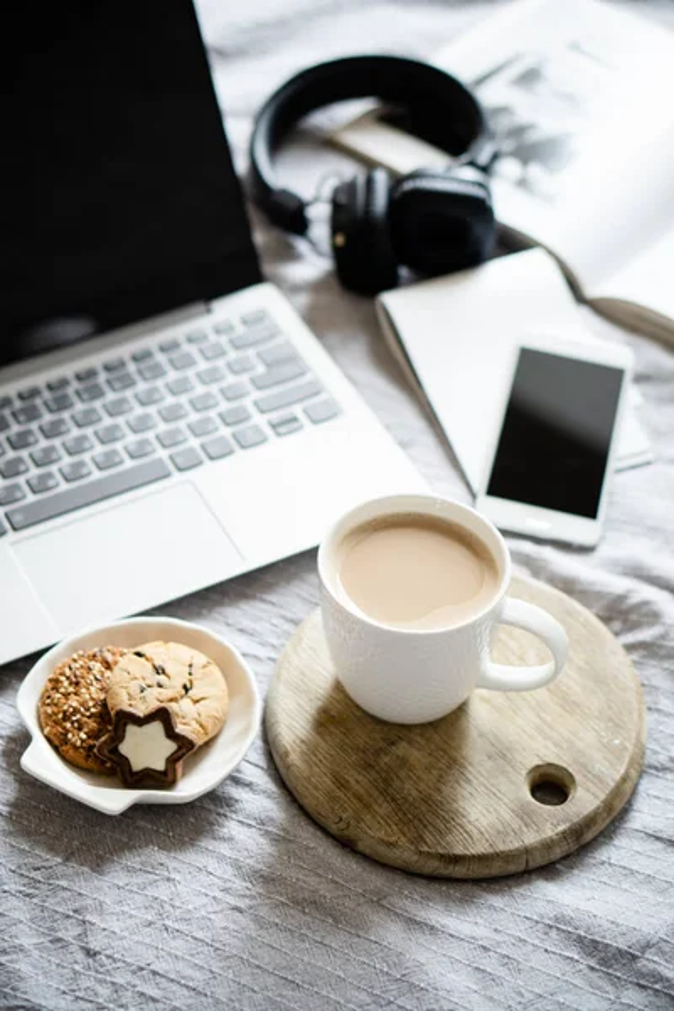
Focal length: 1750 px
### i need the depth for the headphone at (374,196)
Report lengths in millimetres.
Approx. 1095 millimetres

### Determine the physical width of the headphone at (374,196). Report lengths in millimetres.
Approx. 168 millimetres

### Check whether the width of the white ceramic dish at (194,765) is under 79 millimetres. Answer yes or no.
No

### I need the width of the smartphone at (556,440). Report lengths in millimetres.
Approx. 68 millimetres

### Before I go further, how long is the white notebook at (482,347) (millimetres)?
Approx. 187 millimetres

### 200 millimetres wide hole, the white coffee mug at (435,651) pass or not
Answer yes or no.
Yes

